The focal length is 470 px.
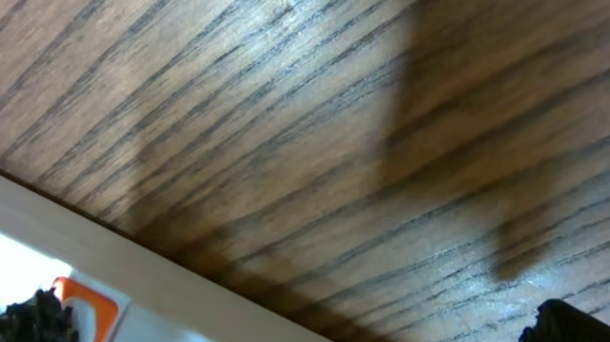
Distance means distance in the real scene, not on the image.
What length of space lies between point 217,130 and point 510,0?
6.5 cm

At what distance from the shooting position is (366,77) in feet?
0.317

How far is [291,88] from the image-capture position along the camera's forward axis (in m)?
0.100

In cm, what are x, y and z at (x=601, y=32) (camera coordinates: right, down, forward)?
(5.6, -2.6, 8.7)

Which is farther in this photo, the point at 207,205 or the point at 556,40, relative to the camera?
the point at 207,205

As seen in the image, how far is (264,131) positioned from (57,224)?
0.176ft

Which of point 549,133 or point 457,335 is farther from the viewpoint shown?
point 457,335

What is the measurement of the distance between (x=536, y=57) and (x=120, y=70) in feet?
0.286

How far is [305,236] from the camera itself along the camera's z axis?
11.2 cm

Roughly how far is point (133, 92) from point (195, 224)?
3.4cm

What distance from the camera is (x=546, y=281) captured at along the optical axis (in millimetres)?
108

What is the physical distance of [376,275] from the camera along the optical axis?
0.372ft

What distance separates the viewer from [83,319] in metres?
0.103

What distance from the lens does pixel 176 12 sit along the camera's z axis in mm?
98

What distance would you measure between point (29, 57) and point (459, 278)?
0.111 meters

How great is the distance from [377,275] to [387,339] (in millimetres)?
19

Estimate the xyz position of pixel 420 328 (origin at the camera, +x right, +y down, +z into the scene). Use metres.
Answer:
(0.028, 0.038, 0.117)

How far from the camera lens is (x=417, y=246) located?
0.358 feet

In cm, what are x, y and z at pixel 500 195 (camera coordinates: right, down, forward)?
(4.2, 0.5, 10.2)

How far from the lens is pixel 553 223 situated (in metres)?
0.103

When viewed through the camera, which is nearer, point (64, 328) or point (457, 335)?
point (64, 328)
